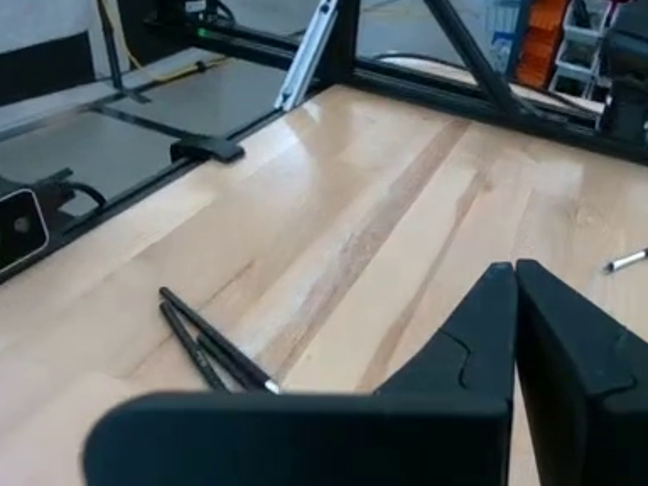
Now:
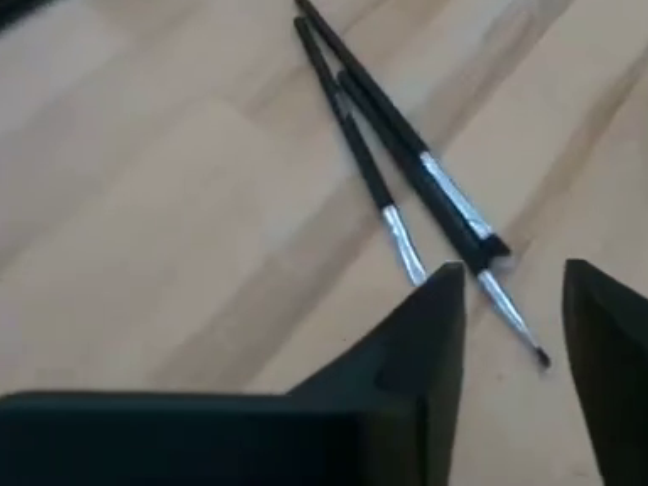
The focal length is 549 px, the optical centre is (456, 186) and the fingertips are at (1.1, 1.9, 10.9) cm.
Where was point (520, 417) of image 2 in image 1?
out of view
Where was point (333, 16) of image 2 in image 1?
[191, 299]
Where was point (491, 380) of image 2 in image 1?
out of view
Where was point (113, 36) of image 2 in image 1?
out of view
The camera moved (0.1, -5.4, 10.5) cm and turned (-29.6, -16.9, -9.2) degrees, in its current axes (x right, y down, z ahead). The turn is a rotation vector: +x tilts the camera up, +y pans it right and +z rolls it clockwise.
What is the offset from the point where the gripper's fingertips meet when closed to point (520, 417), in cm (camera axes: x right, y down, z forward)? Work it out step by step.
Match in image 1: out of view, so can't triangulate
Estimated depth: about 16.9 cm
Right of the camera = (x - centre x) * depth / focal length = (520 - 456) * 16.9 / 549 = 2.0 cm
Down from the camera = (y - centre y) * depth / focal length = (417 - 186) * 16.9 / 549 = 7.1 cm
From the fingertips = (right, down, depth) - fingertips = (2.0, 7.1, 16.9) - (1.1, 1.9, 10.9) = (0.9, 5.2, 6.0) cm
Between the fingers? no
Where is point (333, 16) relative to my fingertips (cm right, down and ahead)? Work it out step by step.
Match in image 1: (191, 299)
Lens distortion: too large to triangulate
Estimated depth: about 24.4 cm
Right of the camera = (x - centre x) * depth / focal length = (333 - 456) * 24.4 / 549 = -5.5 cm
Down from the camera = (y - centre y) * depth / focal length = (16 - 186) * 24.4 / 549 = -7.6 cm
From the fingertips = (right, down, depth) - fingertips = (-5.5, -7.6, 24.4) - (1.1, 1.9, 10.9) = (-6.6, -9.5, 13.5) cm
Between the fingers? no
